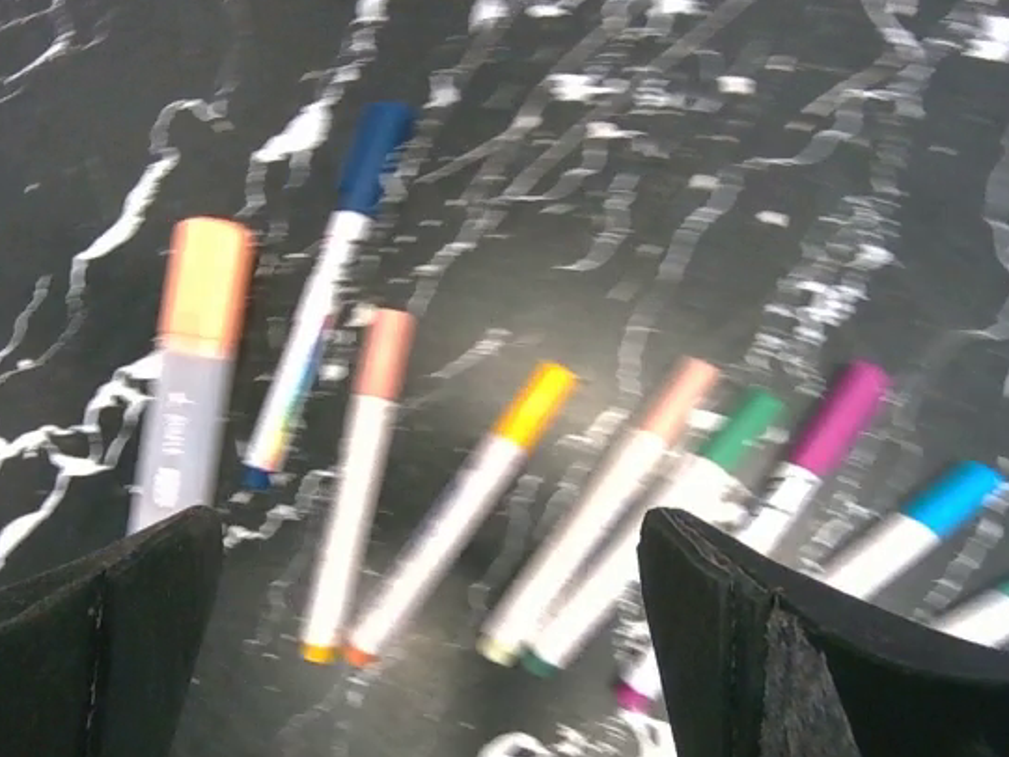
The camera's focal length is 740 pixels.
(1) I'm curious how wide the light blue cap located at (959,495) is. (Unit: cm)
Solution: 1.5 centimeters
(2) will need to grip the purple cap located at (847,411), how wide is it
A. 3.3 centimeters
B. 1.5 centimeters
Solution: B
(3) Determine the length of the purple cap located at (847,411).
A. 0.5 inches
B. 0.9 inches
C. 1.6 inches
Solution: C
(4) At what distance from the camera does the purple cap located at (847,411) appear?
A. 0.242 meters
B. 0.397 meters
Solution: A
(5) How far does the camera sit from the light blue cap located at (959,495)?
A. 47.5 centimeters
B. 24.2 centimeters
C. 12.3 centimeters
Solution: B
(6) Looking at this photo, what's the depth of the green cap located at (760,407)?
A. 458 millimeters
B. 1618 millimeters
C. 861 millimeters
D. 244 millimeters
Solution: D
